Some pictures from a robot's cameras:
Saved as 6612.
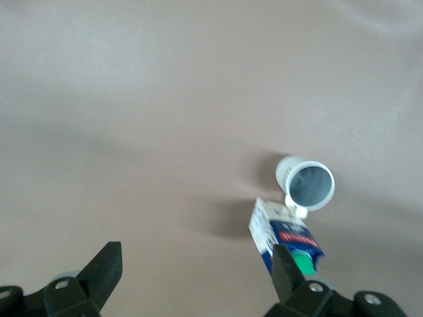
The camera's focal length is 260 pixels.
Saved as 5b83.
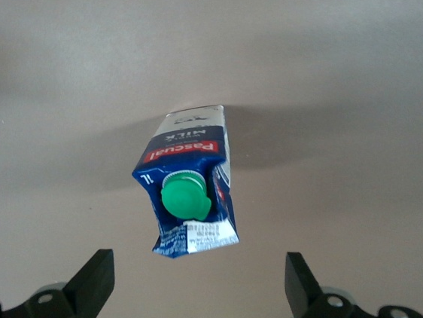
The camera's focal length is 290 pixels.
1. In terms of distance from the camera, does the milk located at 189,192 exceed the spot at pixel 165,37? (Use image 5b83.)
no
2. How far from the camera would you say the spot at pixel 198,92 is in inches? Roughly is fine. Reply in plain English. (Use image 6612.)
Somewhere near 20 inches.
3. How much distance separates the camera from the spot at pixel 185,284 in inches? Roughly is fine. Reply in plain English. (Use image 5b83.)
Approximately 19 inches.
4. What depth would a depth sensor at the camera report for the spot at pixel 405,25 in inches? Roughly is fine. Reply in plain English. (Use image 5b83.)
Depth: 13 inches.
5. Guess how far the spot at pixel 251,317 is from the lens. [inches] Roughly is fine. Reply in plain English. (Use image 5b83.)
I'd estimate 20 inches.
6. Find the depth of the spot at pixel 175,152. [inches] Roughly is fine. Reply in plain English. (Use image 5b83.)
Looks like 9 inches.
